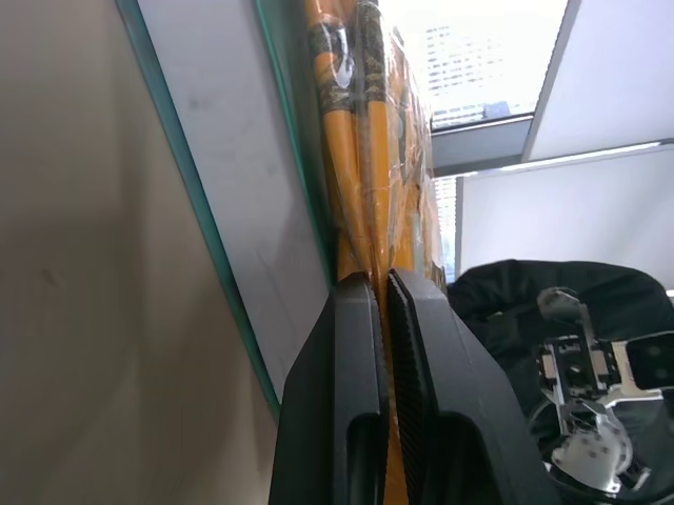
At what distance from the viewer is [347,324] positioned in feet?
0.23

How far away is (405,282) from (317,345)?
23mm

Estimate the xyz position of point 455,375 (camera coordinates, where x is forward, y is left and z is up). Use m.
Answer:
(0.065, -0.018, -0.019)

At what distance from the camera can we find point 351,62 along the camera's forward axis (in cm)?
10.2

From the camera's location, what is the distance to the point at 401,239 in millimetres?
104

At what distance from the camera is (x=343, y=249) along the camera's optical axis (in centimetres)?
10.1

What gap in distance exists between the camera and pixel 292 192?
10.6 cm

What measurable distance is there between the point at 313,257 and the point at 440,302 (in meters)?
0.04

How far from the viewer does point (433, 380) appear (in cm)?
6.3

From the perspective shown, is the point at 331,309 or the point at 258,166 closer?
the point at 331,309

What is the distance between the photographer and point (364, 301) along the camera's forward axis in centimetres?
7.7

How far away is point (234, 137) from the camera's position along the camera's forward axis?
0.10 m

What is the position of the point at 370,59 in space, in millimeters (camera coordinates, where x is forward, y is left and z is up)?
(103, -8, 49)

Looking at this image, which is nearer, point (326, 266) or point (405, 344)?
point (405, 344)

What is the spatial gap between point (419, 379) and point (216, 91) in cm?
8.2

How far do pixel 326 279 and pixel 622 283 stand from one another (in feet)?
2.82

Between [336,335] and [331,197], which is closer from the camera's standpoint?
[336,335]

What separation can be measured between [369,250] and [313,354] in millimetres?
32

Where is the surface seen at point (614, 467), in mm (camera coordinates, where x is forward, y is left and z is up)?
(355, -241, -186)

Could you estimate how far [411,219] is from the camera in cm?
11.2

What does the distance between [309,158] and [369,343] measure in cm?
5.6
